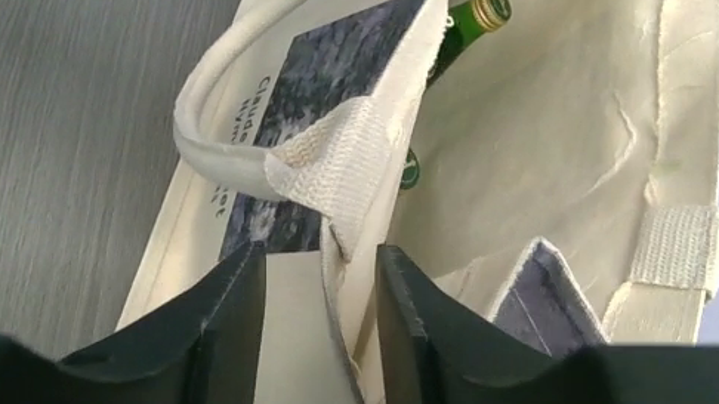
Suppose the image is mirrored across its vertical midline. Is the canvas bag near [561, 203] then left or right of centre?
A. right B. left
B. left

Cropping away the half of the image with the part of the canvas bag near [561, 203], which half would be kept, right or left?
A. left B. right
A. left

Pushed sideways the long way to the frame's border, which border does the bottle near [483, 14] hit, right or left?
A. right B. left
B. left

